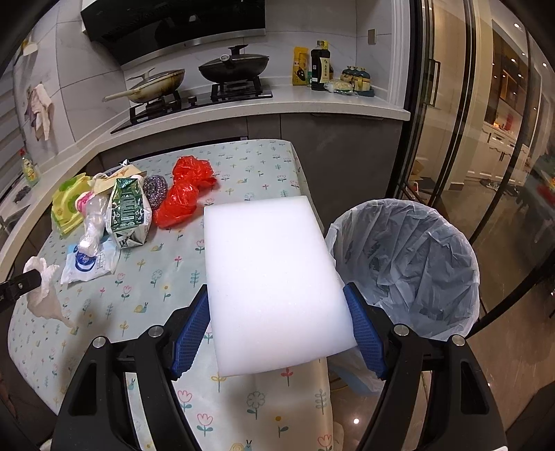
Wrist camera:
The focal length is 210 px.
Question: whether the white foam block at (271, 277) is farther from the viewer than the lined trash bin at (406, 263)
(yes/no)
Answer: no

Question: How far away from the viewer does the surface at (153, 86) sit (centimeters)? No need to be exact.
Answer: 66 centimeters

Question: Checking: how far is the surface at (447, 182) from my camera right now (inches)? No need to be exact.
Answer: 23 inches

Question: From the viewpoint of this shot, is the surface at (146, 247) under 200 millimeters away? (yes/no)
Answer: no

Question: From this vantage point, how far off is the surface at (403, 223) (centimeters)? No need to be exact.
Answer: 33 centimeters

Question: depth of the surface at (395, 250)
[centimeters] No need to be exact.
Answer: 38 centimeters

